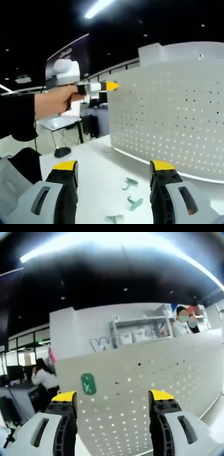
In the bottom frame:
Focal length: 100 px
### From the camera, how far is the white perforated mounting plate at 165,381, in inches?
7.6in, roughly.

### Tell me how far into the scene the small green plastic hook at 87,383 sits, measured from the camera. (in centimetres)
17.2cm, roughly.

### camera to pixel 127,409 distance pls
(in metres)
Around 0.175m.

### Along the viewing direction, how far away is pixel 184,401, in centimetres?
19.4cm, roughly.

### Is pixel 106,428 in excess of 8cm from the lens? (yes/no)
Yes.

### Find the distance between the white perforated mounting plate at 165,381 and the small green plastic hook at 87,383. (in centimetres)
Looks like 17.1cm.

